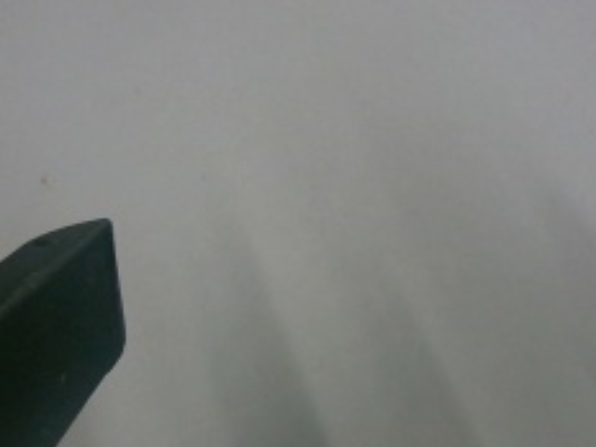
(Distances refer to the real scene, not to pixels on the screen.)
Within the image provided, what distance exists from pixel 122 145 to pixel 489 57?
12.7 centimetres

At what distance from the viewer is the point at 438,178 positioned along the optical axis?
16.9cm

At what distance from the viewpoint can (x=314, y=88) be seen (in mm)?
186

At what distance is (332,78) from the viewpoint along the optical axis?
0.188m

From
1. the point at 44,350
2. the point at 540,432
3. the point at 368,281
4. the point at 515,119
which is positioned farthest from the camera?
the point at 515,119

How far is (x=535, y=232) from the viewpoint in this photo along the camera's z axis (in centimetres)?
15.9

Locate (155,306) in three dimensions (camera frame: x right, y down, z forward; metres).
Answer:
(-0.038, 0.023, 0.155)

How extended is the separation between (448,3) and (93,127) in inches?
5.23

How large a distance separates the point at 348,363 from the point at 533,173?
0.082 metres

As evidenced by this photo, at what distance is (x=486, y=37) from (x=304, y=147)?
81 mm

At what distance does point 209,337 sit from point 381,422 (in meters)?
0.050

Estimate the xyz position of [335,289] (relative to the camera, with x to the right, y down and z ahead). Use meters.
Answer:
(0.011, 0.018, 0.155)

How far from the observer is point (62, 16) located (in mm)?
207

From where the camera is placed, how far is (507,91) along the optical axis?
0.183 metres

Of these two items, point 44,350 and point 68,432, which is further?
point 68,432

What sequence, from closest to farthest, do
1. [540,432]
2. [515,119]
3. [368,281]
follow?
[540,432]
[368,281]
[515,119]

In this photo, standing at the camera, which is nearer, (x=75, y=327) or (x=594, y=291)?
(x=75, y=327)

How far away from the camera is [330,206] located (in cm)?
16.6

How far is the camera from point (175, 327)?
0.500 ft

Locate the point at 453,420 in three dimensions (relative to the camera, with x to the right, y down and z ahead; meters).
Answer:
(0.039, 0.049, 0.138)

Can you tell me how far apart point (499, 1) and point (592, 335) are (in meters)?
0.127

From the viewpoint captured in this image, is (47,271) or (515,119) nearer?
(47,271)

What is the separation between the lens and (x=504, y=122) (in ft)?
0.581
